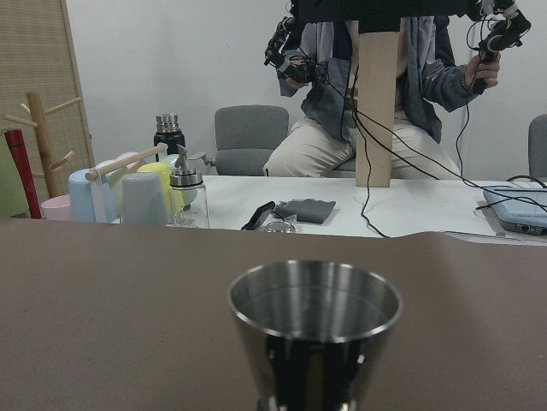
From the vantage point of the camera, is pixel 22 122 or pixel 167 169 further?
pixel 22 122

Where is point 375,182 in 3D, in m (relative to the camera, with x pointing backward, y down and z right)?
(-1.090, -0.068, 0.278)

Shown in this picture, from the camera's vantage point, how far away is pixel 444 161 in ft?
4.188

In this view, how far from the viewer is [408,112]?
1454 mm

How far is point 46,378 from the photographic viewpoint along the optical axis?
0.294 metres

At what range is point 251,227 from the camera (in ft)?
2.609

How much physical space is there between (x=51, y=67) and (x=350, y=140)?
4.126 feet

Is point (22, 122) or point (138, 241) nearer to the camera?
point (138, 241)

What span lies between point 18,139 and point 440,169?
1125 mm

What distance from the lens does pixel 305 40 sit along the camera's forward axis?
151.5 centimetres

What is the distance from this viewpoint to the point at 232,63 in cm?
233.7

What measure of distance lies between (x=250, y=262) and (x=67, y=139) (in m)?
1.572

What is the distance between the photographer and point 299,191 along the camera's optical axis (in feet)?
3.554

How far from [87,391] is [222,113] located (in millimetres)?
2124

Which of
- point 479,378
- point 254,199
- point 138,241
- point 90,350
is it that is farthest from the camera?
point 254,199

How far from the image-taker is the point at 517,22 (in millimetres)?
952

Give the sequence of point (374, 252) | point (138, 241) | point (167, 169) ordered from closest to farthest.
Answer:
point (374, 252), point (138, 241), point (167, 169)

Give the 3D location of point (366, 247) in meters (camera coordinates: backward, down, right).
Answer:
(-0.493, 0.049, 0.114)

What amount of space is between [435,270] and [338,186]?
699 millimetres

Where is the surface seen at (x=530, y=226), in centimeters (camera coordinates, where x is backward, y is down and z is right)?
(-75.1, 3.5, 48.6)

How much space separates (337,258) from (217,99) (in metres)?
2.121

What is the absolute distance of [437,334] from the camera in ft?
1.068

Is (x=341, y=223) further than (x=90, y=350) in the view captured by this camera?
Yes
